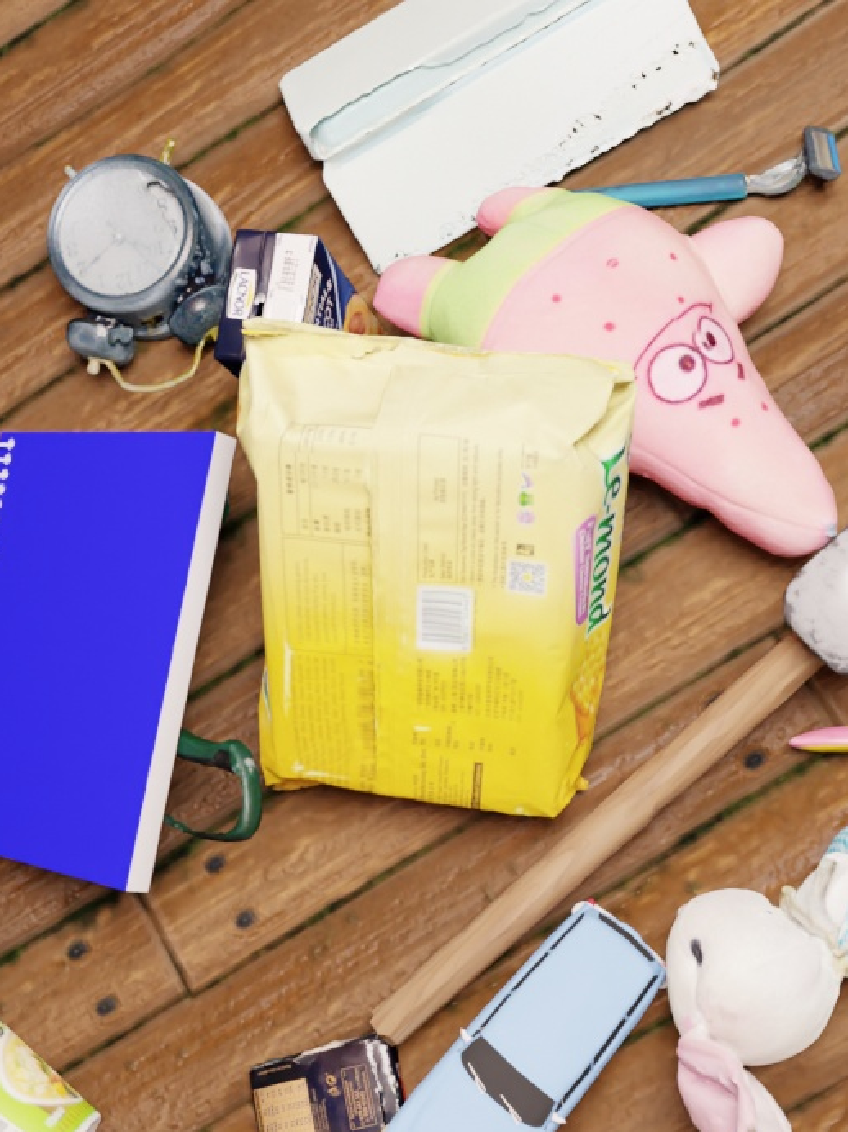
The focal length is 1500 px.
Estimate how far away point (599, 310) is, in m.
0.638
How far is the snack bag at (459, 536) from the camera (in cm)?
64.1
